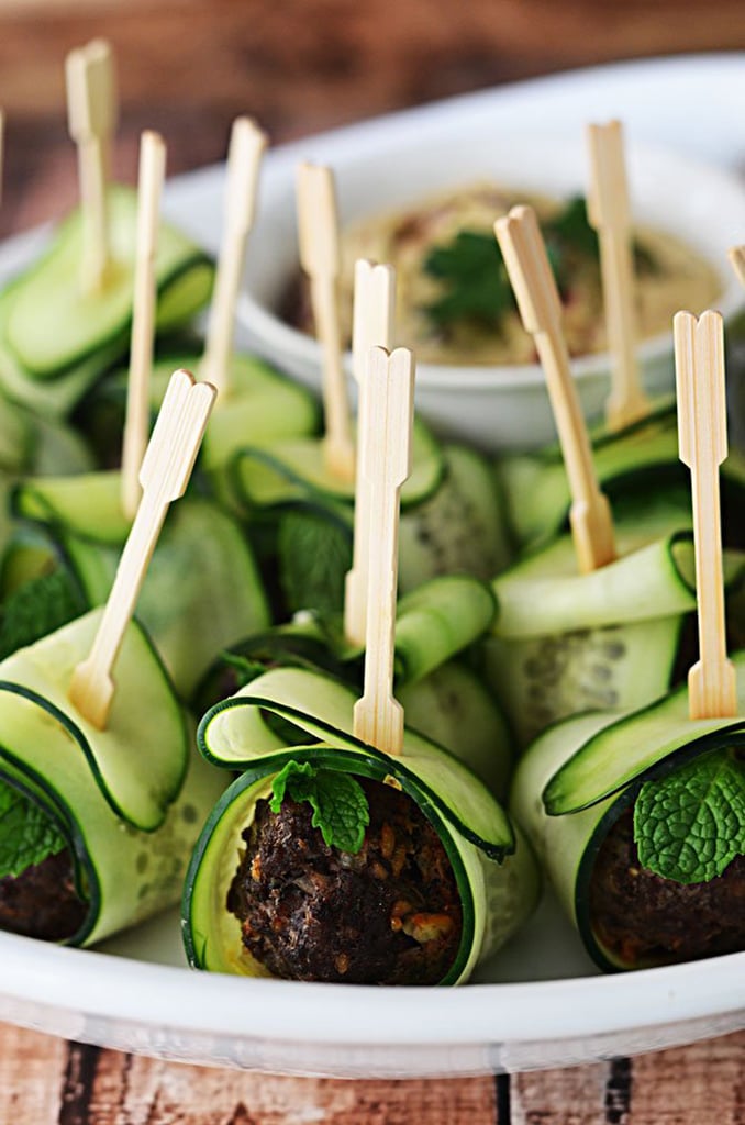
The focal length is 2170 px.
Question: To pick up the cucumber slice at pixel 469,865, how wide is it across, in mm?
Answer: 35 mm

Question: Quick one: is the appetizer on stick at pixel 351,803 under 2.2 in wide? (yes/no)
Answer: yes

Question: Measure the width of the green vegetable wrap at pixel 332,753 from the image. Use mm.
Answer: 56 mm

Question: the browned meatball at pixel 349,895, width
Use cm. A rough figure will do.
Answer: 3 cm

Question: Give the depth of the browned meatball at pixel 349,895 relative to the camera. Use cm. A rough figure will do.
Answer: 32 cm

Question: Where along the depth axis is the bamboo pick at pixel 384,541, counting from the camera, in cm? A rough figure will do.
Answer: 33 cm

